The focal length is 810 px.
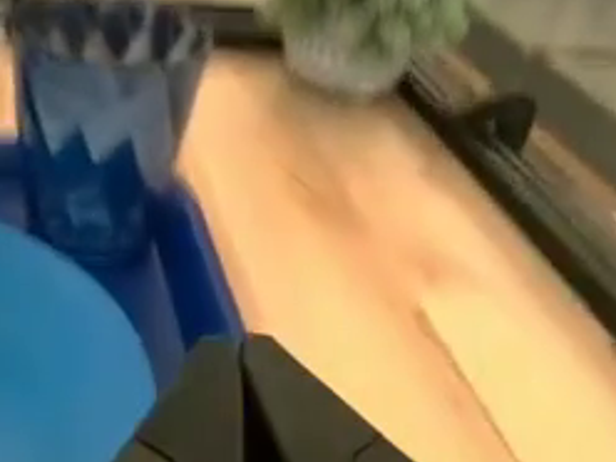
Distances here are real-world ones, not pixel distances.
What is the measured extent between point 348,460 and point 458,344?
0.34 meters

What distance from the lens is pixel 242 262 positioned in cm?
41.9

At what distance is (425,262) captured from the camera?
46.0cm

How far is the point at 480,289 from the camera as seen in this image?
45.2cm

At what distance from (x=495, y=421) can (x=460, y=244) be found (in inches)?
5.43

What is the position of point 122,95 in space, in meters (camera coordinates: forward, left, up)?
(0.323, 0.075, 0.055)

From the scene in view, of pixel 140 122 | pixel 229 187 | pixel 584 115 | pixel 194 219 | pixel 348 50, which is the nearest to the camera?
pixel 140 122

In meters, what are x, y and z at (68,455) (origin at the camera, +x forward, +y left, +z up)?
(0.282, 0.086, -0.081)

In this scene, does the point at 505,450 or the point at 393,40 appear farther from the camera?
the point at 393,40

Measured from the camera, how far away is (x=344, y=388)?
14.13 inches

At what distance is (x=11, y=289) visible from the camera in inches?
13.30

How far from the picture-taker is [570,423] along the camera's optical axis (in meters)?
0.38

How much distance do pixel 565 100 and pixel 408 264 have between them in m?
2.92

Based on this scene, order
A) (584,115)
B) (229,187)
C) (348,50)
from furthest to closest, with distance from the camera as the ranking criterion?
(584,115) > (348,50) > (229,187)

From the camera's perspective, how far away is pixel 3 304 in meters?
0.34

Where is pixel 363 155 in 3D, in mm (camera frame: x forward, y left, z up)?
(552, -34, 49)

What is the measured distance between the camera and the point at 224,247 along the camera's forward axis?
426mm

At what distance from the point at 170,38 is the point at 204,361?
309 millimetres

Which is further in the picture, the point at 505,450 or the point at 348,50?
the point at 348,50

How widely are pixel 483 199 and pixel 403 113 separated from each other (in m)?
0.12

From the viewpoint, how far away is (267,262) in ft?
1.39

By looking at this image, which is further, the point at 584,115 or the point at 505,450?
the point at 584,115
